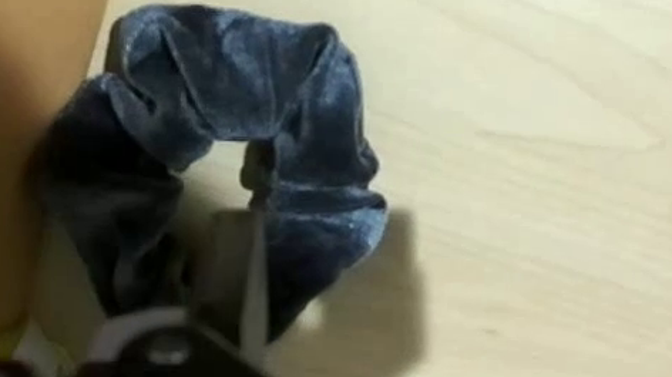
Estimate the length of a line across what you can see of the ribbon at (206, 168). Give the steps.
Real size: about 8.7 cm
Edges: (39, 146), (375, 191)
Apparent size = sqrt((375 - 39)^2 + (191 - 146)^2) = 339 px
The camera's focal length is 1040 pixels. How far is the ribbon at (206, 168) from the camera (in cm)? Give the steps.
Distance from the camera = focal length * real size / apparent size = 1040 * 8.7 / 339 = 26.7 cm
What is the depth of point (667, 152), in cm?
30.5
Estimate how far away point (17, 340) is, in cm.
28.0
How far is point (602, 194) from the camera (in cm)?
30.7
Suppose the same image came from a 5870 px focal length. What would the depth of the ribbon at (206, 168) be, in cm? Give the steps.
Distance from the camera = focal length * real size / apparent size = 5870 * 8.7 / 339 = 150.6 cm
